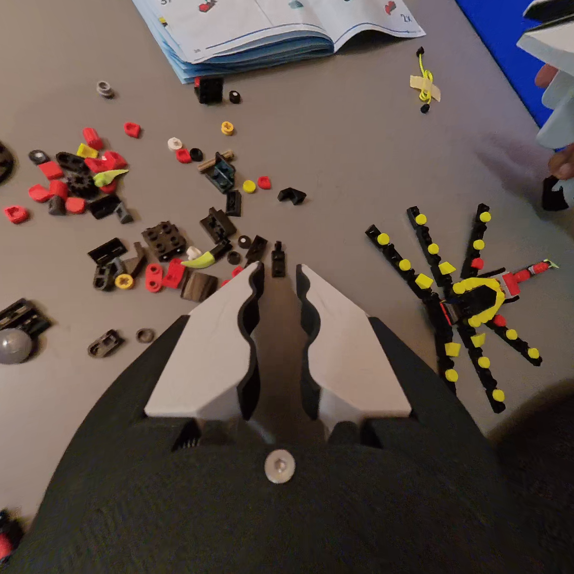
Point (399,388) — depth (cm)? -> It's about 6.9 centimeters away.
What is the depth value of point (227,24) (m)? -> Looks like 0.175 meters.
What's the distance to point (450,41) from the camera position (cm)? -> It's 28.1 centimeters away.
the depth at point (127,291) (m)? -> That's 0.133 meters.
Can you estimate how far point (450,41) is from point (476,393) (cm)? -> Straight line: 35.4 centimeters.
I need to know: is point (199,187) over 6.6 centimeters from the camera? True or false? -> True.
